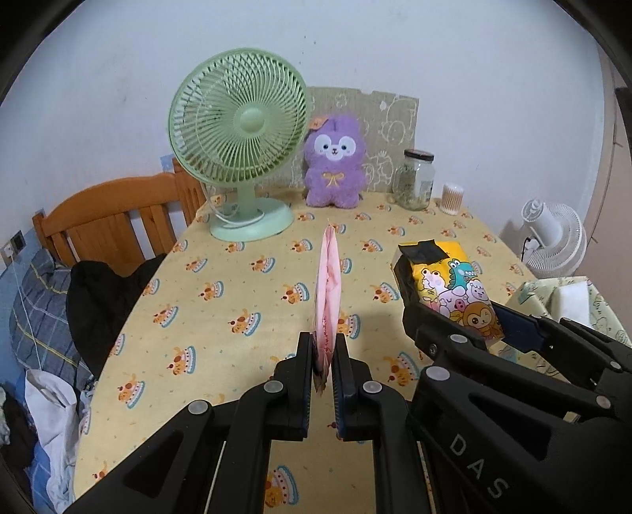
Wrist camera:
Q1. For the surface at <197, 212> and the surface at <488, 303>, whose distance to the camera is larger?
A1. The surface at <197, 212>.

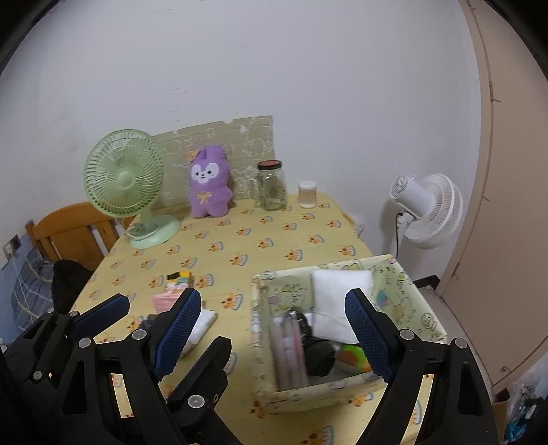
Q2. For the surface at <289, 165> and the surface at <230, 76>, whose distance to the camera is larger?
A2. The surface at <289, 165>.

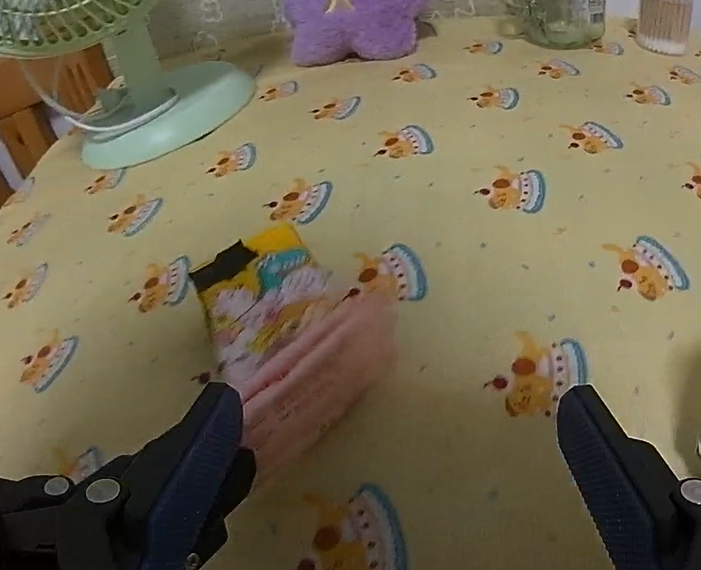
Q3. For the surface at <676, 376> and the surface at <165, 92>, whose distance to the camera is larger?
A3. The surface at <165, 92>.

